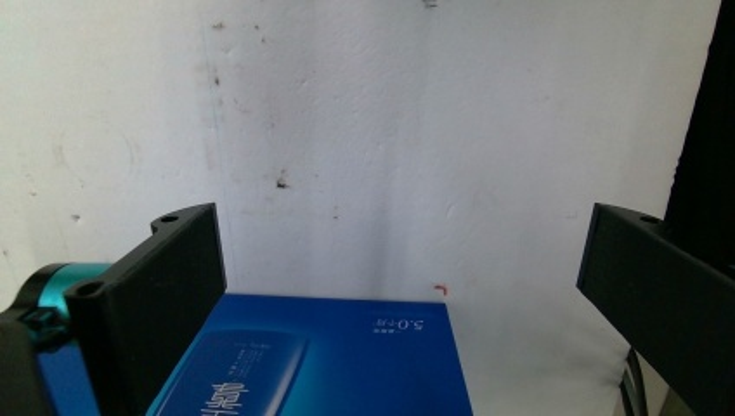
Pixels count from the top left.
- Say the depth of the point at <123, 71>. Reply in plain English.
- Its depth is about 23.7 centimetres.
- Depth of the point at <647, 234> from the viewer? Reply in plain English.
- Roughly 7.8 centimetres.
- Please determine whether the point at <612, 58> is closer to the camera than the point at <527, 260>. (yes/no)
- yes
